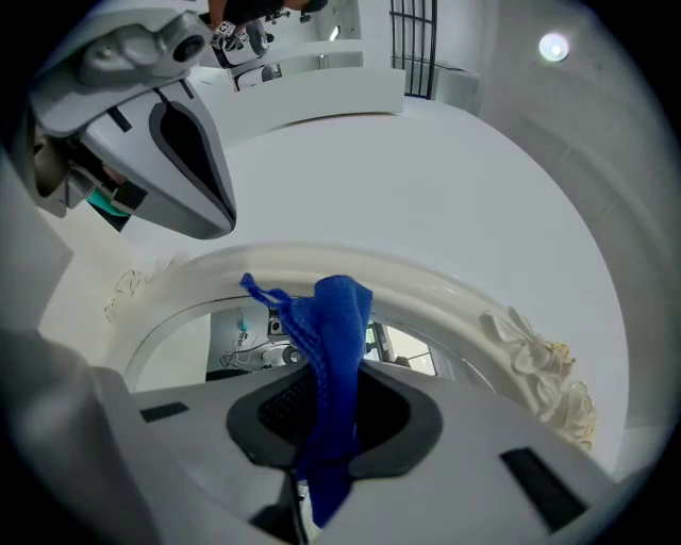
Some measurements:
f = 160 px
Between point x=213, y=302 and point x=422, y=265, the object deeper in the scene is point x=213, y=302.
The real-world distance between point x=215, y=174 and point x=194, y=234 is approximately 4.3 cm.
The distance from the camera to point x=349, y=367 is 8.0 cm.
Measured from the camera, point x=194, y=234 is 7.9 cm away.
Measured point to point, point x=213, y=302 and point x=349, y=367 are 17.5 cm apart.
